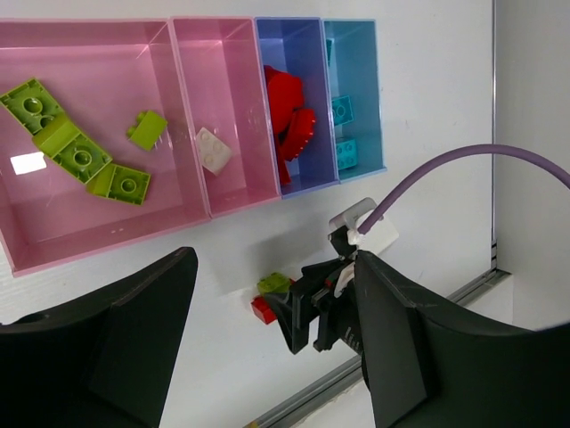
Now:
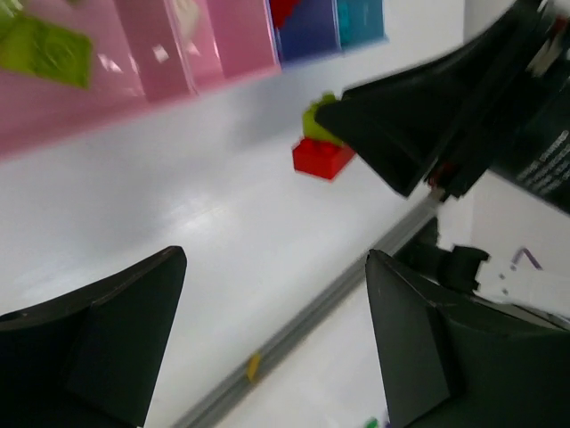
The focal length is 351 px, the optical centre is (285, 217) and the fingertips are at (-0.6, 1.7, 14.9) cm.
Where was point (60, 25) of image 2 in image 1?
[131, 166]
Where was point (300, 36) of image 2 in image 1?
[308, 167]
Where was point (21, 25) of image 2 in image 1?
[107, 168]
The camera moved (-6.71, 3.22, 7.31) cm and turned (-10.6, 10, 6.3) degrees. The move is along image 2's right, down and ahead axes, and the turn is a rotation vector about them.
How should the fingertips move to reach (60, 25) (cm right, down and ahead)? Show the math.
Match in image 1: (131, 166)
Lens distortion: small
With the camera's turn undone = (131, 166) rotated by (10.6, -10, -6.3) degrees = (32, 112)
Parallax in y = 112 − 25 = 87 px
Pixels from centre = 112 − 217 = -105 px
Depth = (focal length × move down − pixels from centre × move ahead) ÷ parallax = (351 × 3.22 − (-105) × 7.31) ÷ 87 = (1130.22 − (-767.55)) ÷ 87 = 1897.77 ÷ 87 = 21.8 cm
Right of the camera ≈ -14.2 cm
Down from the camera ≈ -12.1 cm
From the fingertips = (right, down, depth) − fingertips = (-14.2, -12.1, 21.8) − (-0.6, 1.7, 14.9) = (-13.6, -13.8, 6.9) cm
Between the fingers? no
